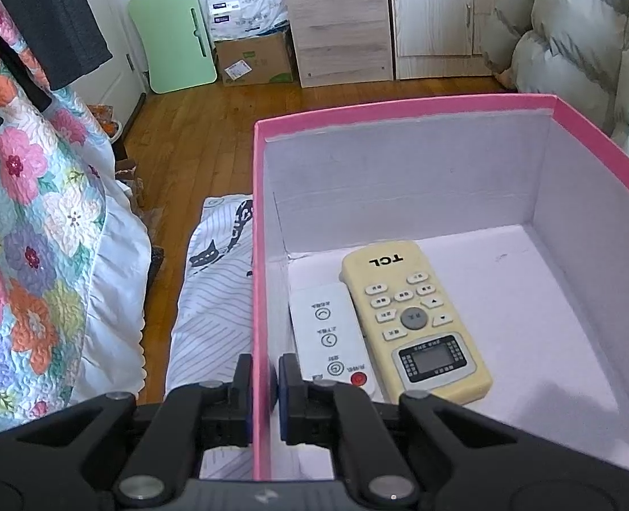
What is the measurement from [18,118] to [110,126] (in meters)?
0.72

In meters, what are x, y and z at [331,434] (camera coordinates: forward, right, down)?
(0.090, 0.005, 0.040)

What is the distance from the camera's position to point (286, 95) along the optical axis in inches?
75.37

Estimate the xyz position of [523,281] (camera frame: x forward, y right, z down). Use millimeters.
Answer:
(268, 145, 17)

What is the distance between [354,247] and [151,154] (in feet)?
5.37

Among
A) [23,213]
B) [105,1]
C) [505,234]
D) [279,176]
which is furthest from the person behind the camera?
[105,1]

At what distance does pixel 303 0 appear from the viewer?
1630 mm

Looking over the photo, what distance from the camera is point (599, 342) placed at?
0.736 feet

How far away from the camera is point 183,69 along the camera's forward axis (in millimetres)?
2100

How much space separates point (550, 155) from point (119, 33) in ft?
7.37

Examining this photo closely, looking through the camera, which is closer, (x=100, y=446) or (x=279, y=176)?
(x=100, y=446)

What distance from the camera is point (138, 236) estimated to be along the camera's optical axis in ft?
3.35

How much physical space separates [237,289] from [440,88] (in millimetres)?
1866

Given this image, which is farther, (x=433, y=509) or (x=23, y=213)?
(x=23, y=213)

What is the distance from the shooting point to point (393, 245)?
0.28m

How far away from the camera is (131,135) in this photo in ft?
6.12

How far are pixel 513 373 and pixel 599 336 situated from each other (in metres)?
0.07

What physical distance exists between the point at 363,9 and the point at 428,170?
5.704 ft

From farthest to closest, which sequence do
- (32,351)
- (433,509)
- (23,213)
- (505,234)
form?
1. (23,213)
2. (32,351)
3. (505,234)
4. (433,509)

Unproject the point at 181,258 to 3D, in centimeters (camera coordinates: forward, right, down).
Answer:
(124.7, -40.2, 0.9)

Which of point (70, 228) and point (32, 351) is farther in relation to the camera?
point (70, 228)

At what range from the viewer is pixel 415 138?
25.1 centimetres

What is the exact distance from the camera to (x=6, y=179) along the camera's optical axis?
0.69m
